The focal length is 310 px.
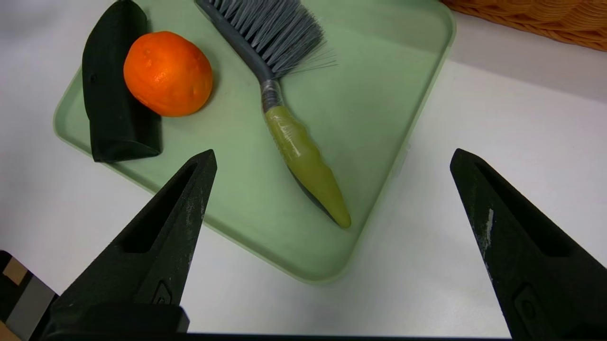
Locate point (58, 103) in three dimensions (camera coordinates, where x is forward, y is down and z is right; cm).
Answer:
(38.1, -8.7, -30.9)

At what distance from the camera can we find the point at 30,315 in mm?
440

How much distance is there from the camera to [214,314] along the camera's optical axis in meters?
0.271

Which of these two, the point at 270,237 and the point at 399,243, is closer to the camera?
the point at 399,243

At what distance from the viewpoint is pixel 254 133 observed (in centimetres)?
29.7

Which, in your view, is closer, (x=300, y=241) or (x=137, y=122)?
(x=300, y=241)

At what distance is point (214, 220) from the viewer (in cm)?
28.8

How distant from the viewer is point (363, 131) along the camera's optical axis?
0.885 ft

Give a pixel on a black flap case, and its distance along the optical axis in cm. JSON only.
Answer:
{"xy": [112, 94], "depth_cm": 30.1}

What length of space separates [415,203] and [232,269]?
0.169 metres

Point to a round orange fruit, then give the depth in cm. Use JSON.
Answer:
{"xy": [167, 72], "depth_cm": 25.6}

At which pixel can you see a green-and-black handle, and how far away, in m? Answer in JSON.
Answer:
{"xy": [302, 150], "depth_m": 0.251}

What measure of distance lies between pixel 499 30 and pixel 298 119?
0.618 ft

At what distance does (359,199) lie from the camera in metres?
0.258

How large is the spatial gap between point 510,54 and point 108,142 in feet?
1.226

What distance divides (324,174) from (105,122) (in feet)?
0.724

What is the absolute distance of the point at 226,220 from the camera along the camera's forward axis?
285 millimetres

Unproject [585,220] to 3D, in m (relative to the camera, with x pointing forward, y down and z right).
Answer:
(0.216, 0.034, 0.198)

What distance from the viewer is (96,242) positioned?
0.321 metres
